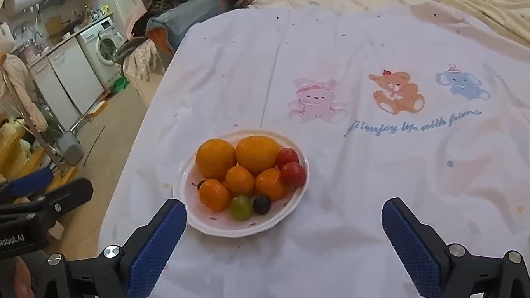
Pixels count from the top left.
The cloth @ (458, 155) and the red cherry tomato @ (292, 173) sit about 24.7 cm from each other.
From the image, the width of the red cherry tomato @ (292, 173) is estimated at 3.3 cm.
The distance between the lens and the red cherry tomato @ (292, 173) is 29.6 cm.
